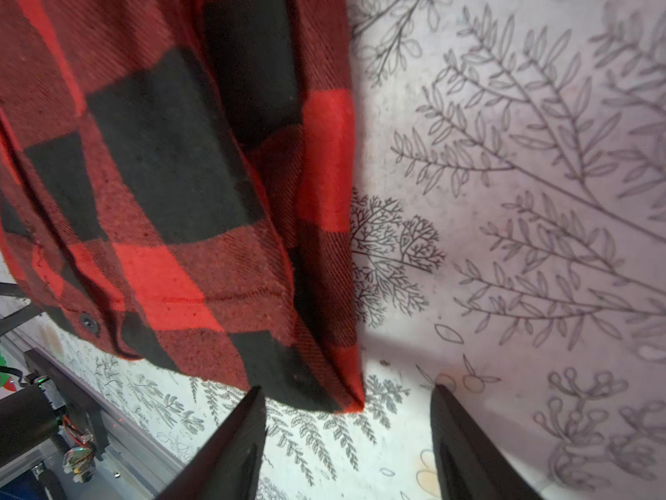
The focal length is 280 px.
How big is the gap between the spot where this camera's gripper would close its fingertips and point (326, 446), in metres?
0.06

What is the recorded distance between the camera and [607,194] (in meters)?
0.06

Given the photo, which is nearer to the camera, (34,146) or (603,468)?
(603,468)

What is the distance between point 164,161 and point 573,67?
3.93 inches

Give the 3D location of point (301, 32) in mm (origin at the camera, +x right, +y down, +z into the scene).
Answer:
(-8, -53, 73)

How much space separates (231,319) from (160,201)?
4.3cm

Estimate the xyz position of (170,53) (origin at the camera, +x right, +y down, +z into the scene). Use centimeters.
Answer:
(-3.6, -4.1, 6.4)

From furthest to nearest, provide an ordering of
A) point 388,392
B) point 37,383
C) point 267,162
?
point 37,383
point 388,392
point 267,162

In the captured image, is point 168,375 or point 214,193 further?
point 168,375

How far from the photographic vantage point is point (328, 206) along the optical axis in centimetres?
8.7

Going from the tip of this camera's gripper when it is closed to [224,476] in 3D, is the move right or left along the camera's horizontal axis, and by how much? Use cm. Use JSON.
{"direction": "left", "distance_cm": 2.9}

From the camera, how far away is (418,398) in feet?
0.33

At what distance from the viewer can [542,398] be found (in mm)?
78

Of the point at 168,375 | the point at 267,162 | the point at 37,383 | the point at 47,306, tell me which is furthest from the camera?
the point at 37,383

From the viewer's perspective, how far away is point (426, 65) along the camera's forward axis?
2.87 inches

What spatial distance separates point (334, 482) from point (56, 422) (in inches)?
15.25

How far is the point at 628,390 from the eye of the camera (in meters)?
0.07

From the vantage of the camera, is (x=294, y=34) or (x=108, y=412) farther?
(x=108, y=412)

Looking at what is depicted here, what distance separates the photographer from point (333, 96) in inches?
3.04

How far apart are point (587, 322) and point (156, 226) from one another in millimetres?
124

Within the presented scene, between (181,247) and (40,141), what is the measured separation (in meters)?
0.08

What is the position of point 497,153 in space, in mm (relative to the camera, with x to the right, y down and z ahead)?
(42, -23, 70)

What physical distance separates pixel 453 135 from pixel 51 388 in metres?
0.47

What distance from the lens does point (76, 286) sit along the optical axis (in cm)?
14.5

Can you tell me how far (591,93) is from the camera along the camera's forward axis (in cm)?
5.7

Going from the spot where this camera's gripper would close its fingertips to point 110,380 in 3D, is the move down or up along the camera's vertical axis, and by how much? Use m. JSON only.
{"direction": "down", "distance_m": 0.067}

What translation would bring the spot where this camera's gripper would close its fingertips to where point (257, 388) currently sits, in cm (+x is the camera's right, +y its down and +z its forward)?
(-2.8, -0.7, -0.3)
